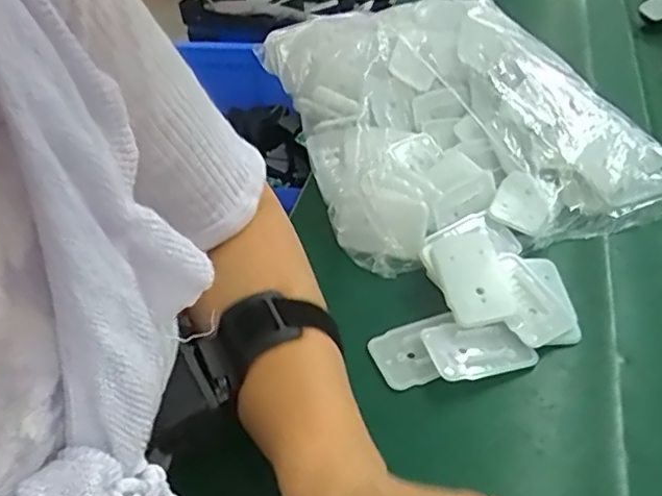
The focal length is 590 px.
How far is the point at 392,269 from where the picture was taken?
1.404 ft

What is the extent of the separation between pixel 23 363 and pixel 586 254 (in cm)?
37.2

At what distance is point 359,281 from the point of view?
426 mm

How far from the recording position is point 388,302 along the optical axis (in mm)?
408

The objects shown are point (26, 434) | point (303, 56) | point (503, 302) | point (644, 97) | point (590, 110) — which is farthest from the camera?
point (644, 97)

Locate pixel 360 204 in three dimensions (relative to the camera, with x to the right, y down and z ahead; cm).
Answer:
(2.2, -3.2, 44.2)

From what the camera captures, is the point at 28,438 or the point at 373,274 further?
the point at 373,274

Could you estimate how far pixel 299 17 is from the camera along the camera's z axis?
1.118 meters

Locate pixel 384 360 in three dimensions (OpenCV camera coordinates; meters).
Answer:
(0.034, 0.071, 0.370)

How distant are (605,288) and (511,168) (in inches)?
4.80

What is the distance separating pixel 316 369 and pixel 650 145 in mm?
330

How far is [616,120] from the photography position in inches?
18.58

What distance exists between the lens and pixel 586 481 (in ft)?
0.992

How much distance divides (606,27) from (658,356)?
1.553ft

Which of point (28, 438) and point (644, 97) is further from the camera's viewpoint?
point (644, 97)

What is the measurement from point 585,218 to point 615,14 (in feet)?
1.395

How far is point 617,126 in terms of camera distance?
1.534 feet

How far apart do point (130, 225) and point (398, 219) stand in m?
0.239

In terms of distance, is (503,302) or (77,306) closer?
(77,306)

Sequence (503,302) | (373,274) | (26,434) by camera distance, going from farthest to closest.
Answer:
(373,274), (503,302), (26,434)

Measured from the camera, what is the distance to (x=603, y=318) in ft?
1.261

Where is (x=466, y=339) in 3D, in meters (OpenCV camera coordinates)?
(0.086, 0.058, 0.368)

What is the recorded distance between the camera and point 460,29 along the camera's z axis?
541mm
